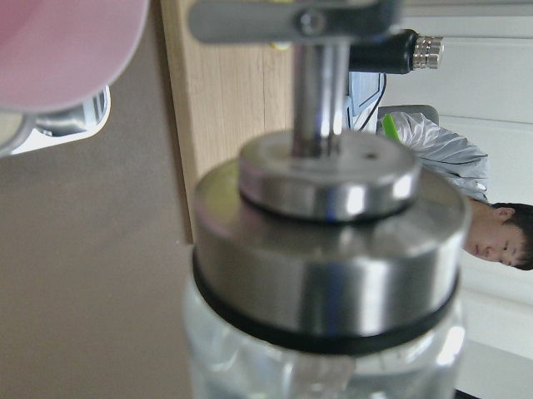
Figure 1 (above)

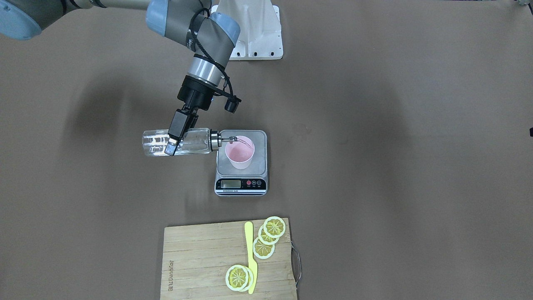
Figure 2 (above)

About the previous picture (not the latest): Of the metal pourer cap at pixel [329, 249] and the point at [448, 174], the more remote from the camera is the point at [448, 174].
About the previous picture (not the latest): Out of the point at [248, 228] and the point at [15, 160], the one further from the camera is the point at [15, 160].
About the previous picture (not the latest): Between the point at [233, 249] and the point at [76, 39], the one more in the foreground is the point at [76, 39].
